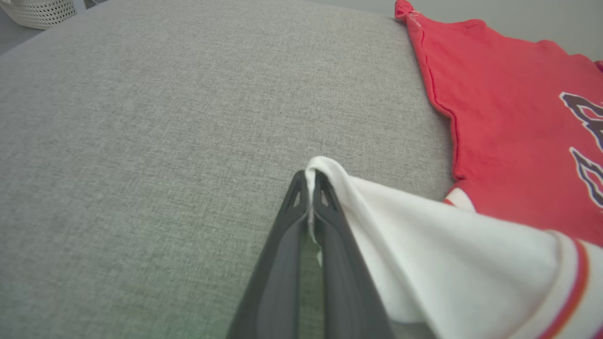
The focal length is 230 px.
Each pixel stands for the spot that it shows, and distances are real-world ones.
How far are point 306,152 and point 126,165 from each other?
0.307ft

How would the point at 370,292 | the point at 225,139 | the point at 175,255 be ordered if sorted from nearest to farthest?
the point at 370,292 < the point at 175,255 < the point at 225,139

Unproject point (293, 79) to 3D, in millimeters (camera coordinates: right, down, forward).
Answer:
(-5, -59, 164)

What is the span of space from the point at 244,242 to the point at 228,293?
0.02 metres

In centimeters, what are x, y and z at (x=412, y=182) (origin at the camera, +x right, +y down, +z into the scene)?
(5.9, 1.1, 12.1)

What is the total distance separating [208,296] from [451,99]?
18.4 centimetres

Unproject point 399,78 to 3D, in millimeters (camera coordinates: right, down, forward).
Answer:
(76, -65, 175)

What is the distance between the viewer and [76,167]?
0.373 feet

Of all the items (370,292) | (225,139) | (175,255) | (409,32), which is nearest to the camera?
(370,292)

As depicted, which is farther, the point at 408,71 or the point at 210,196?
the point at 408,71

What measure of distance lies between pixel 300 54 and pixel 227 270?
16.3cm

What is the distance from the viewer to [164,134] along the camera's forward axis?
128mm

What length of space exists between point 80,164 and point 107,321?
8.0 centimetres

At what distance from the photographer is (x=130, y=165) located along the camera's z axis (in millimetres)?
116

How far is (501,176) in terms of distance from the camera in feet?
0.39

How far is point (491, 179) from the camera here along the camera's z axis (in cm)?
11.7

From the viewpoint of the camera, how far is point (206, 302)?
86 mm

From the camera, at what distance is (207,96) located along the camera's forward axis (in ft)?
0.49

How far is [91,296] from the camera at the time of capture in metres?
0.08

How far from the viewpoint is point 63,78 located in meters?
0.15

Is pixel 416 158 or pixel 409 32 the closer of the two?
pixel 416 158

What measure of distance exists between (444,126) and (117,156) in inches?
7.58

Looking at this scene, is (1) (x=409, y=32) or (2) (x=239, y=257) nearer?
(2) (x=239, y=257)
